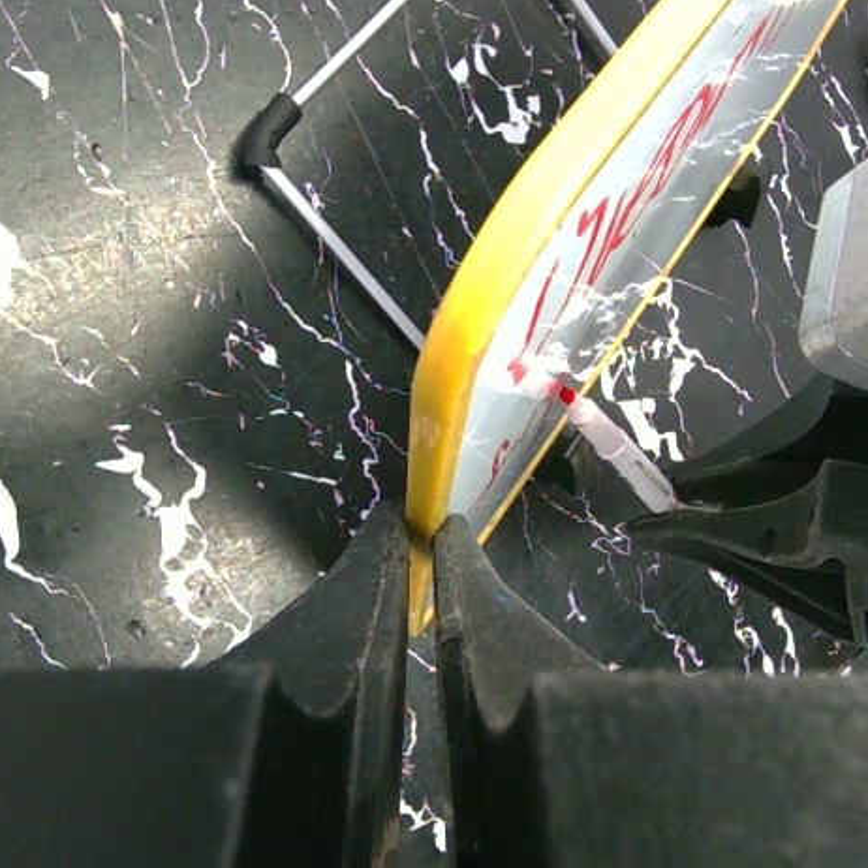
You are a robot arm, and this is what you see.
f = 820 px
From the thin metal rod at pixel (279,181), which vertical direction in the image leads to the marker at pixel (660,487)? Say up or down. down
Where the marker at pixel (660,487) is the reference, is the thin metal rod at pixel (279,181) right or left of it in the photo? left
